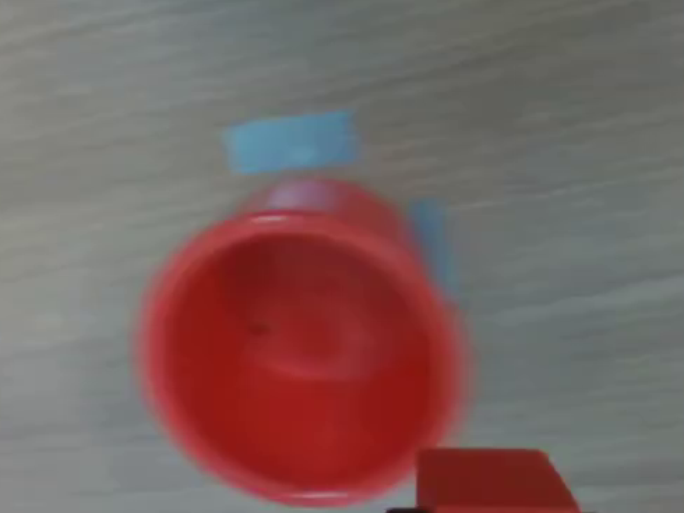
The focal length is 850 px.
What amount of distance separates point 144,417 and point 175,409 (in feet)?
0.326

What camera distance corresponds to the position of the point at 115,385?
1.108 ft

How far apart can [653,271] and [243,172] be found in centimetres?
14.8

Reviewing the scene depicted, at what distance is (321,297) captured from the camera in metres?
0.309

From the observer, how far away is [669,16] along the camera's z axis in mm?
274

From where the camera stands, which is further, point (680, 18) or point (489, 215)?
point (489, 215)

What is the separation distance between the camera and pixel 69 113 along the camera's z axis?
0.987ft

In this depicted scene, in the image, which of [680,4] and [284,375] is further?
[284,375]

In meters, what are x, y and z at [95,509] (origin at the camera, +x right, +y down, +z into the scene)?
(-0.104, 0.107, 0.360)

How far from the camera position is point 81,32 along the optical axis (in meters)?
0.291

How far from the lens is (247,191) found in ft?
1.000

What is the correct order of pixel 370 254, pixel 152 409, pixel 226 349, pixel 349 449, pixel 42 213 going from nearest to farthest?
1. pixel 370 254
2. pixel 349 449
3. pixel 226 349
4. pixel 42 213
5. pixel 152 409

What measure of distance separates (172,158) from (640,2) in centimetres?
16.3

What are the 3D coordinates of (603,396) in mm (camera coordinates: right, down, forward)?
(97, 52, 321)

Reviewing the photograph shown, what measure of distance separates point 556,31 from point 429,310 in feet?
0.360

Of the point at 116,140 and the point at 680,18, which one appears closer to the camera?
the point at 680,18

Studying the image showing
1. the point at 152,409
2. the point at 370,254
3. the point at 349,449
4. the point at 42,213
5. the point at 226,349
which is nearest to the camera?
the point at 370,254

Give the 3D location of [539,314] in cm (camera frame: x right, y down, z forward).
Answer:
(7.2, 2.1, 31.2)

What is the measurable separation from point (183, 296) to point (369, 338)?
0.089 metres

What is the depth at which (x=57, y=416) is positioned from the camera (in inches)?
13.59

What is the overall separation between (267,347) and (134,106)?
9.7cm

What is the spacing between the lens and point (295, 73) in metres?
0.289

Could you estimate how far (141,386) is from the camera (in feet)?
1.106
